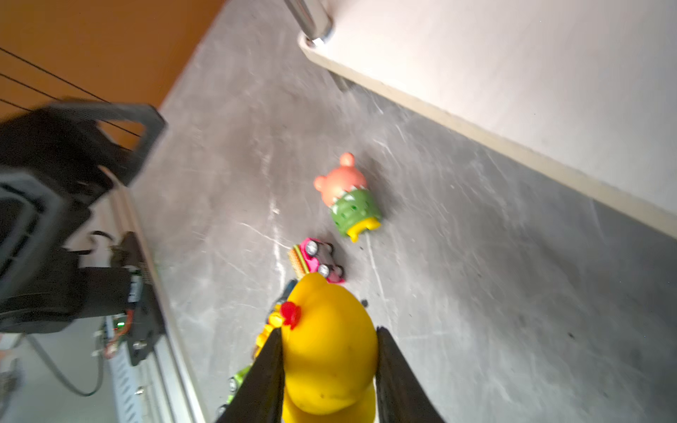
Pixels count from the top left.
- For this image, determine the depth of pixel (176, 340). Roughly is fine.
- 304 millimetres
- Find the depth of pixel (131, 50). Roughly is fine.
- 445 millimetres
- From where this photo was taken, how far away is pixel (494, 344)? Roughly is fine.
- 160 millimetres
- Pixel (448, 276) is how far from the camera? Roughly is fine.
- 182 millimetres
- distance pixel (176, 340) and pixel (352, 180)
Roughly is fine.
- 301 millimetres
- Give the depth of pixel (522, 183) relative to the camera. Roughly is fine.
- 174 millimetres
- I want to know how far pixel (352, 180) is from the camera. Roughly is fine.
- 198 millimetres
